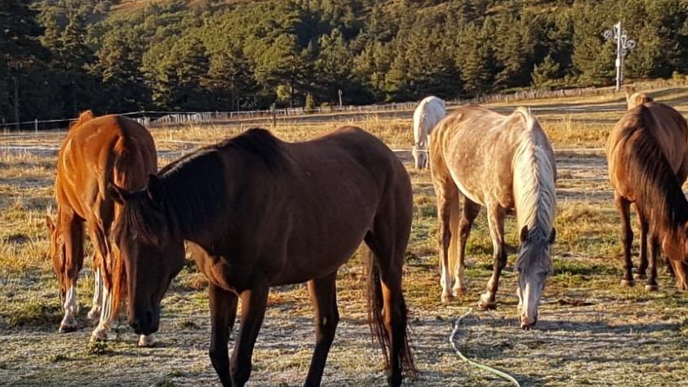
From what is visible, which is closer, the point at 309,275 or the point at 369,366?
the point at 309,275

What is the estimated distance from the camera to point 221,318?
494 cm

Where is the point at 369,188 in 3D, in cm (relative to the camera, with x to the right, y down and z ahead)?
(16, -4, 563)

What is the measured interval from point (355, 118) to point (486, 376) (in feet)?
125

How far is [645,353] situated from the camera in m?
6.57

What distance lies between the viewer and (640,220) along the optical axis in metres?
8.48

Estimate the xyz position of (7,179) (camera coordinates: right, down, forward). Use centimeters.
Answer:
(-703, -29, 1807)

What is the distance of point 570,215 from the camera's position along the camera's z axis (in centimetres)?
1250

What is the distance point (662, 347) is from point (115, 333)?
14.5ft

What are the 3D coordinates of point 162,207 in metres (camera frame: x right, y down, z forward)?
(-0.93, 0.07, 4.43)

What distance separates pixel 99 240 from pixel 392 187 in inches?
105

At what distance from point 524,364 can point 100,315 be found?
3704 millimetres

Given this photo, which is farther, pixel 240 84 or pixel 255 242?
pixel 240 84

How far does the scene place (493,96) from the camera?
7575 cm

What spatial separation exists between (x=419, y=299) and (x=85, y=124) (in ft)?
11.6

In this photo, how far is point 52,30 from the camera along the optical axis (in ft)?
171

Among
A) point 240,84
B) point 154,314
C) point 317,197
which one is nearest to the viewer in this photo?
point 154,314

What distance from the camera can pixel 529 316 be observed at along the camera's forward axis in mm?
7033

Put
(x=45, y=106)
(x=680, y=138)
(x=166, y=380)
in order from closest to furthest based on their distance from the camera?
1. (x=166, y=380)
2. (x=680, y=138)
3. (x=45, y=106)

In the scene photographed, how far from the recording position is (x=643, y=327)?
7.31 metres

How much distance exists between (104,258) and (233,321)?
2478 mm

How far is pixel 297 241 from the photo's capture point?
16.4 feet

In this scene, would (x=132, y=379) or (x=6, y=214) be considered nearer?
(x=132, y=379)
